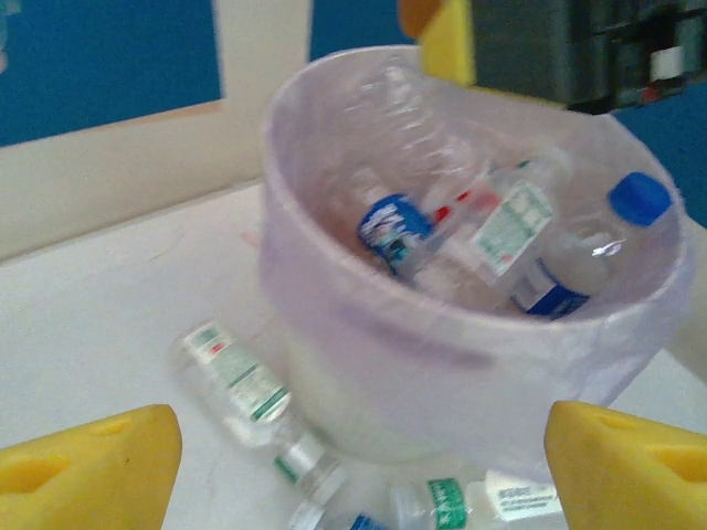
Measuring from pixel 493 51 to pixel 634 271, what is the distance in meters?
0.168

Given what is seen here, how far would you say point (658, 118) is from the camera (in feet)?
1.752

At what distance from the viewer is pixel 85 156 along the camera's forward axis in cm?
50.5

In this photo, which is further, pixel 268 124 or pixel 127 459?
pixel 268 124

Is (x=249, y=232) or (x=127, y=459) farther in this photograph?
(x=249, y=232)

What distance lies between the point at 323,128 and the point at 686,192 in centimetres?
48.4

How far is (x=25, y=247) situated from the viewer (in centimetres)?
53.8

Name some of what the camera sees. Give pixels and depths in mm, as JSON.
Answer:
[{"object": "green-labelled bottle", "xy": [234, 378], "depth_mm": 401}, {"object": "blue-capped bottle", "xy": [597, 236], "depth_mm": 277}]

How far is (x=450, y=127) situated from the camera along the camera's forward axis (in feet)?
1.154

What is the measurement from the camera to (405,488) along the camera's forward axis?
378mm

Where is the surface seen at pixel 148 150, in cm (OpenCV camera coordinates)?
(-26.1, -14.4, 54.8)

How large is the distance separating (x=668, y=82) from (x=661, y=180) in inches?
5.35

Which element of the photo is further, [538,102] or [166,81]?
[166,81]

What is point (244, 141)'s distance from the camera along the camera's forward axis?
2.063 ft

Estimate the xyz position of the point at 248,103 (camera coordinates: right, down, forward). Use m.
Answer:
(-0.144, -0.218, 0.587)

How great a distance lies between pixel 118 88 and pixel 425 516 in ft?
1.738

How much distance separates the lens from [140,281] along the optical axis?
51.9 centimetres

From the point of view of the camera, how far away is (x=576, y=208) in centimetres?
30.2
